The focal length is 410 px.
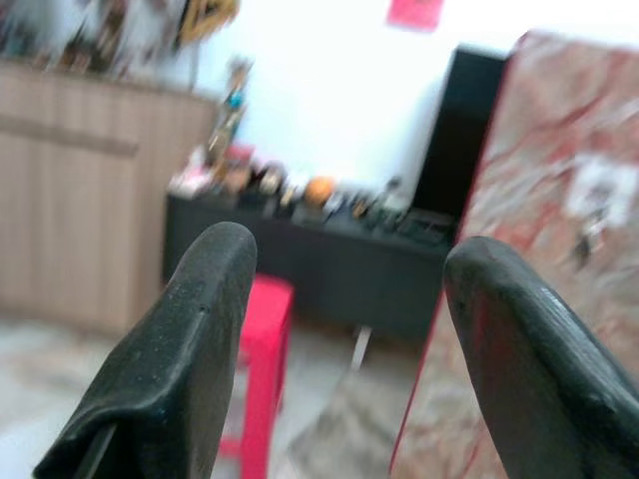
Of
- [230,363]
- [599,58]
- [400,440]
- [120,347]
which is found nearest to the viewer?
[120,347]

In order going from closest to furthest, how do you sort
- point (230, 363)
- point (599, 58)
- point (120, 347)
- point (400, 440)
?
point (120, 347) < point (230, 363) < point (599, 58) < point (400, 440)

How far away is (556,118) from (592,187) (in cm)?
12.7

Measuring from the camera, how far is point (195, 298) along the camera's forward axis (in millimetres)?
68

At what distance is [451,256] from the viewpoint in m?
0.10

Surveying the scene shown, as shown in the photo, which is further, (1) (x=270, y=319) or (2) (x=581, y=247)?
(1) (x=270, y=319)

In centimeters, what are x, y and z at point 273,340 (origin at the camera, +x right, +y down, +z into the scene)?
(-10.5, 21.7, 87.3)

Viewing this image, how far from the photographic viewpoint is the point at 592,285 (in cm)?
68.1

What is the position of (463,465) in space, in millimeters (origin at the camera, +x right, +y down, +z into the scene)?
(276, 437, 781)

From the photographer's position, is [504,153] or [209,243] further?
[504,153]

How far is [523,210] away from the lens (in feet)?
2.14

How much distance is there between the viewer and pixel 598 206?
0.65m

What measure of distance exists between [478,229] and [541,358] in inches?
25.27

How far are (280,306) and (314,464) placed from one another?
442mm

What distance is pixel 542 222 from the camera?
25.86 inches

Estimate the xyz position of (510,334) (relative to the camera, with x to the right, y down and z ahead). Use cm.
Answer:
(3.4, 1.7, 7.2)

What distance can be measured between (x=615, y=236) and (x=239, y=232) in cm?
75.3

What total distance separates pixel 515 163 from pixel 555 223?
0.400 feet

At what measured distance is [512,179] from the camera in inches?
25.32

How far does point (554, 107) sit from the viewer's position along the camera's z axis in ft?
2.02

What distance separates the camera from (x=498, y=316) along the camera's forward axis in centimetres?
7.6

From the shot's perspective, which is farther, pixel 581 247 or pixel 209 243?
pixel 581 247

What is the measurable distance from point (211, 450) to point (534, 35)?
0.71 m
